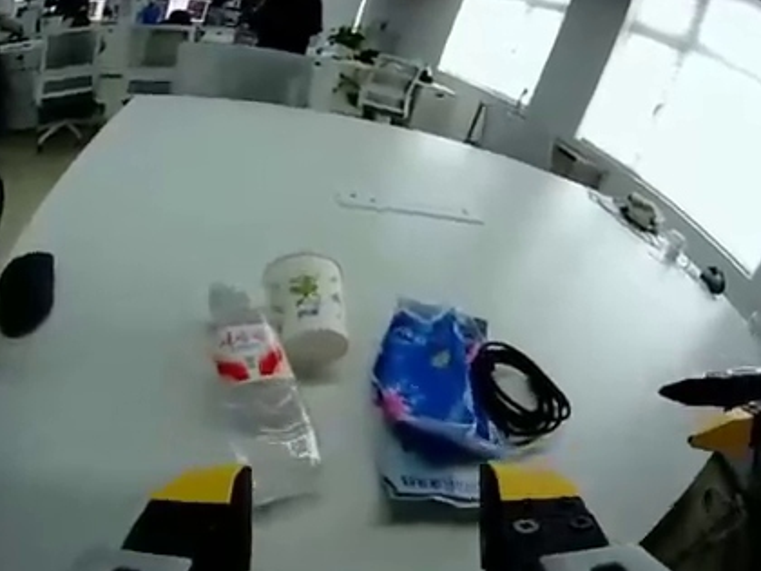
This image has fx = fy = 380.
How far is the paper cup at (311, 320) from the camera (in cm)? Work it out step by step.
Real size ~ 9.4 cm
Edge pixels: (297, 254), (322, 366)
Size in pixels = sqrt((322 - 297)**2 + (366 - 254)**2) = 115 px
Depth = focal length * real size / size in pixels = 380 * 9.4 / 115 = 31.1 cm
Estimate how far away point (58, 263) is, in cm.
30.0
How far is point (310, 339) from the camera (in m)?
0.284
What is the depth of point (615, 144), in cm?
226.7
